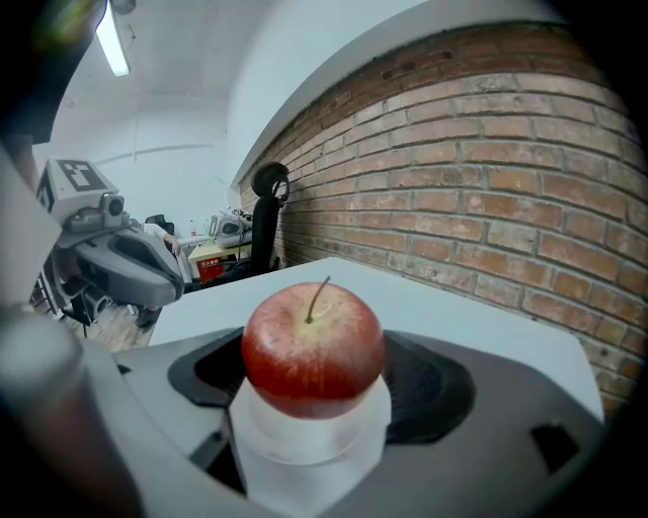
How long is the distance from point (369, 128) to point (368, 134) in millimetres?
17

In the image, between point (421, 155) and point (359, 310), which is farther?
point (421, 155)

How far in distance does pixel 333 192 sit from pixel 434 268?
0.448m

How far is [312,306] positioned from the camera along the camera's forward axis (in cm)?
7.5

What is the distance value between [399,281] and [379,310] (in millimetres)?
155

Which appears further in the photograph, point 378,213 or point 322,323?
point 378,213

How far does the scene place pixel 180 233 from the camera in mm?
1687

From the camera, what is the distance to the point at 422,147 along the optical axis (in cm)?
29.5

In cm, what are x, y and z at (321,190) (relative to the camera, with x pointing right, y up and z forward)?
(0.3, 29.3, 63.5)

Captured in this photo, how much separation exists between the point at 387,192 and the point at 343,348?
456mm

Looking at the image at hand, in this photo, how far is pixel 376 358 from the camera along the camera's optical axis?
6.5 centimetres

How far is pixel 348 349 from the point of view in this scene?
0.202 ft

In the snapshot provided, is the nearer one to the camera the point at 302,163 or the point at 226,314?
the point at 226,314

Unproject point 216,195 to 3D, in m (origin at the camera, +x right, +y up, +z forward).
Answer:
(-1.524, 0.904, 1.890)

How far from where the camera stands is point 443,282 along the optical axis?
0.328 meters

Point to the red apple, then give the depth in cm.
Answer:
[314,348], 6.1 cm

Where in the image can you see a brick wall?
[487,171]

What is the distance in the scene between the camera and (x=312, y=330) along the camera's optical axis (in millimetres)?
67

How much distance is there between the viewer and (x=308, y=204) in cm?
73.4
